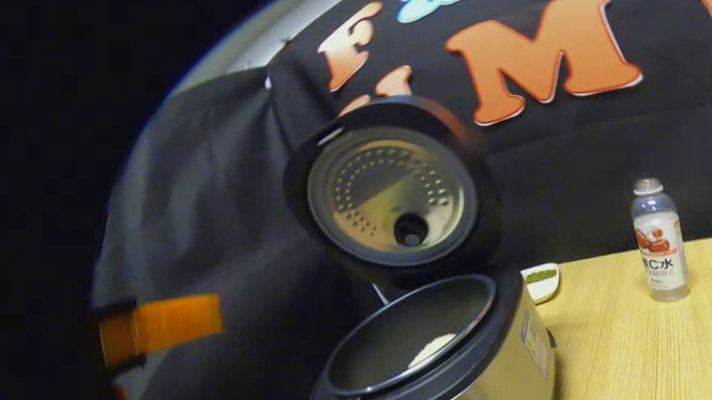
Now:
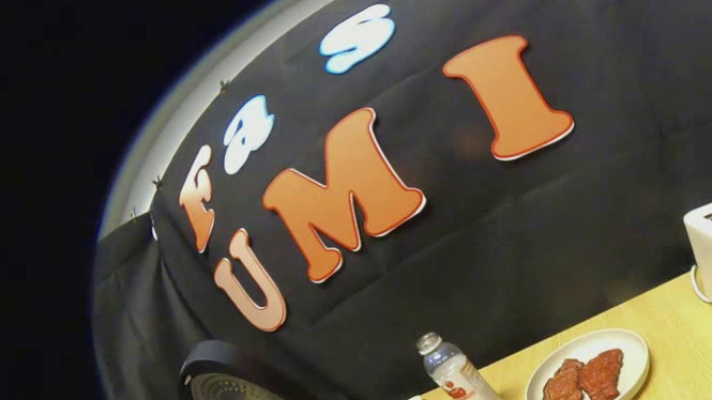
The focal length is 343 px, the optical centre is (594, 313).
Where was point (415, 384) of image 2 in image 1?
[549, 252]
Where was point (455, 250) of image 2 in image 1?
[656, 131]
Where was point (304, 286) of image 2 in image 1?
[464, 126]
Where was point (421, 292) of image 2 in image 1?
[601, 162]
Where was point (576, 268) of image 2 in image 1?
out of view
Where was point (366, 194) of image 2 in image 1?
[578, 56]
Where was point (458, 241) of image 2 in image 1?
[663, 123]
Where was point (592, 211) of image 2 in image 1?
out of view
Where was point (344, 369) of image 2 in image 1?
hidden
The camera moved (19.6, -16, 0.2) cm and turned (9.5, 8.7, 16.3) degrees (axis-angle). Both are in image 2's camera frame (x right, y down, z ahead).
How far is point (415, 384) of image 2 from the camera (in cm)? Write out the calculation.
Same point in image 1: (549, 252)
Lens distortion: too large to triangulate
Depth by eye ≈ 75.4 cm
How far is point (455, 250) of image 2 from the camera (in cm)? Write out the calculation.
Same point in image 1: (656, 131)
Lens distortion: too large to triangulate
Depth by eye ≈ 61.5 cm
